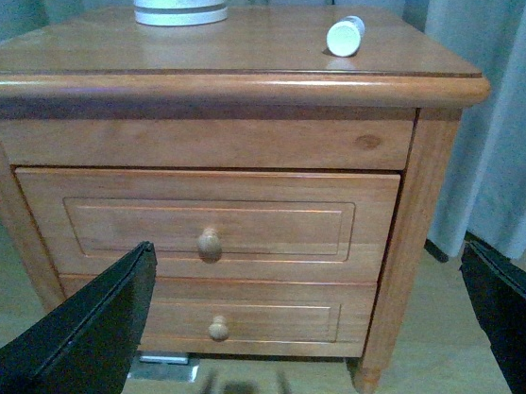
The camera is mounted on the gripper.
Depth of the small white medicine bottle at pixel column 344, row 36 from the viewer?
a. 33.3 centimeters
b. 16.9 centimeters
a. 33.3 centimeters

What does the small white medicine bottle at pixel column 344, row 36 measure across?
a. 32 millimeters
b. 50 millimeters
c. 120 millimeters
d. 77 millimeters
a. 32 millimeters

